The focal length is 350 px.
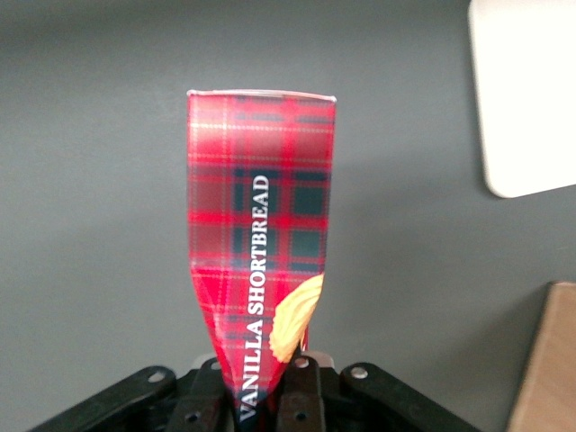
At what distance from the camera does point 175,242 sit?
0.474 m

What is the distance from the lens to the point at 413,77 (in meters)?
0.434

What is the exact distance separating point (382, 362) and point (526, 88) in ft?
1.370

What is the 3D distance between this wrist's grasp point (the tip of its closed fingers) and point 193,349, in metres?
0.395

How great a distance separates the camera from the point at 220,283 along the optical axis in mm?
100

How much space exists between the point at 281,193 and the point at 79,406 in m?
0.081

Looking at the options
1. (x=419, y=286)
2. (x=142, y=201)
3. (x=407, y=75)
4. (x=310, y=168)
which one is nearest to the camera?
(x=310, y=168)

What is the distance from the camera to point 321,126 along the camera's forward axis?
0.309ft

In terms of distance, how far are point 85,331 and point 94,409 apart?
0.488 meters

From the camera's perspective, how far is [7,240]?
0.471 metres

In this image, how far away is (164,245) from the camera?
0.475 meters

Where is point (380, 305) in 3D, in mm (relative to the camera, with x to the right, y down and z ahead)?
(128, 121, 499)

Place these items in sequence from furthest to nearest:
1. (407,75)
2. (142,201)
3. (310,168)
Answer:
(142,201), (407,75), (310,168)

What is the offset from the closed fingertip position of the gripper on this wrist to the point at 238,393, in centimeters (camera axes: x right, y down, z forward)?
(-0.3, -0.1, -6.1)

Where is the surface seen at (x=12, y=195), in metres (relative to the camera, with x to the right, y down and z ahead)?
(-0.367, -0.033, 0.458)

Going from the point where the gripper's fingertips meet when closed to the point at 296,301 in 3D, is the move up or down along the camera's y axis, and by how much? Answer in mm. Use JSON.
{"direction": "up", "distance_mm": 29}

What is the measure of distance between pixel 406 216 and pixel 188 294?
0.320 metres

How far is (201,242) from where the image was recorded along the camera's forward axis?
0.323ft

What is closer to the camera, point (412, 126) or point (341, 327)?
point (412, 126)

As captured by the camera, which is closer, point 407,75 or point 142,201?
point 407,75

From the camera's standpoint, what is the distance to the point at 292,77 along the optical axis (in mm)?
432

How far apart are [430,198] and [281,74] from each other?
25.3 cm

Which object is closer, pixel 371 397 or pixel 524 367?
pixel 371 397

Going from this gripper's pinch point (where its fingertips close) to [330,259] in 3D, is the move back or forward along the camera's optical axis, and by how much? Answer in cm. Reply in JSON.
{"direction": "forward", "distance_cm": 31.9}

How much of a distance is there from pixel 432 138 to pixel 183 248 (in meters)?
0.362

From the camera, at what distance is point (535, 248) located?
0.484 m

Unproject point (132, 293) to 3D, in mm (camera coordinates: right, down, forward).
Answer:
(-222, 103, 490)
